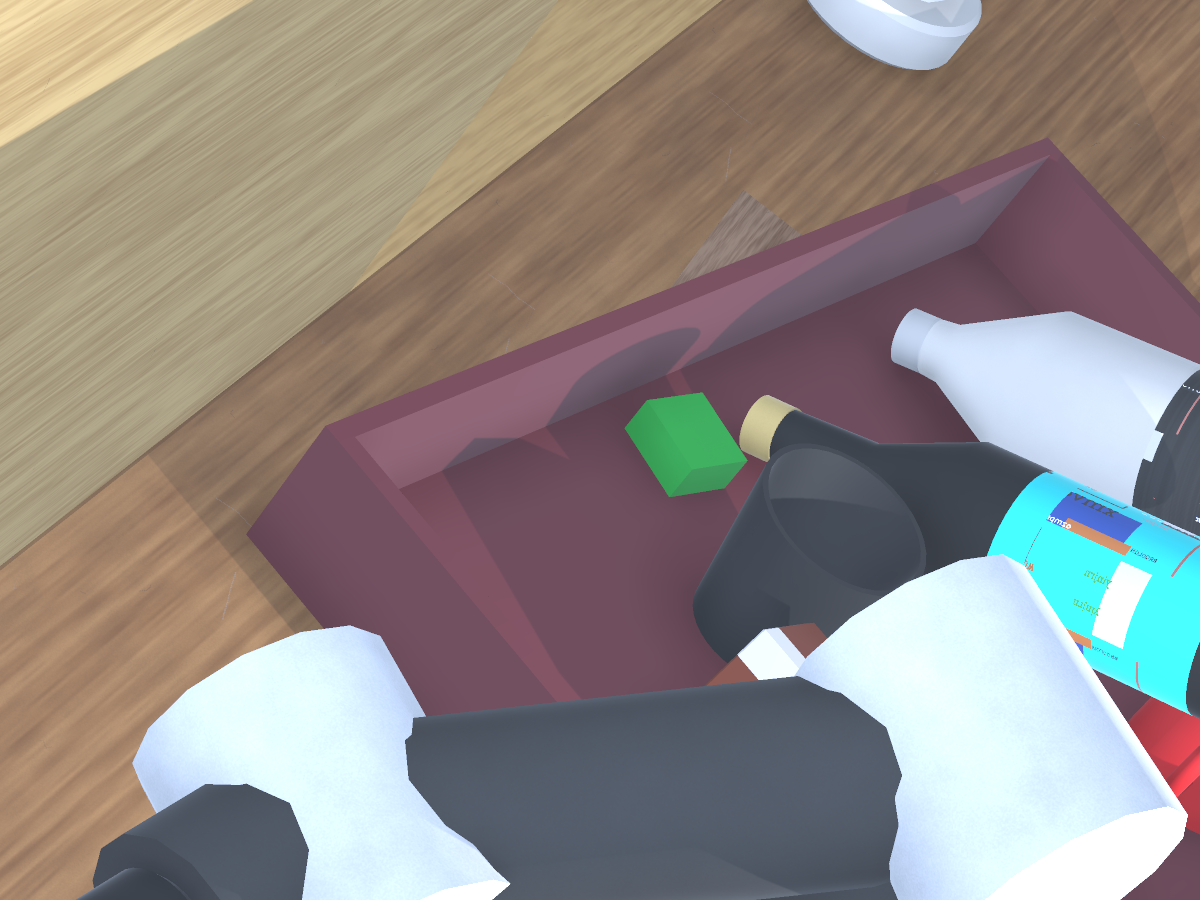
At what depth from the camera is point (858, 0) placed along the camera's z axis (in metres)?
2.257

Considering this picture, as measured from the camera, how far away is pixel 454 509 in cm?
183.8

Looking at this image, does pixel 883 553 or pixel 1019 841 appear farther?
pixel 883 553

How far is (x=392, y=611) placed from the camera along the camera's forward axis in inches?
67.73

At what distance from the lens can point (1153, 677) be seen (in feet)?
6.050

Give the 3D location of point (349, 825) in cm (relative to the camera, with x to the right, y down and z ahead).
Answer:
(-7.8, 11.6, 126.0)

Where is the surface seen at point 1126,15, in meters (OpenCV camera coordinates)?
(0.319, -0.263, 2.463)

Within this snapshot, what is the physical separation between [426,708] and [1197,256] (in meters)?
0.762

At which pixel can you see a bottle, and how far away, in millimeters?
(1050, 529), 1864 millimeters

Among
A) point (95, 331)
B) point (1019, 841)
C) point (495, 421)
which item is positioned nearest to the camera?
point (1019, 841)

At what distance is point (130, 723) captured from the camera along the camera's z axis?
5.419ft

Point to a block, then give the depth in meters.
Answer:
[685,444], 1.921 meters

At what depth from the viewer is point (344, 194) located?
105.46 inches

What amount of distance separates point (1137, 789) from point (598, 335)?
63.4 centimetres

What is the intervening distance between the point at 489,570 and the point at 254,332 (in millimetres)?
990

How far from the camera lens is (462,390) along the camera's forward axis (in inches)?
69.99

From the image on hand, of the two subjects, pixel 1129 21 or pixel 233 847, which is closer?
pixel 233 847

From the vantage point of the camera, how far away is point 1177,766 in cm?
195.3

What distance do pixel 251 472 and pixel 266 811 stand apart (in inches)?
21.18
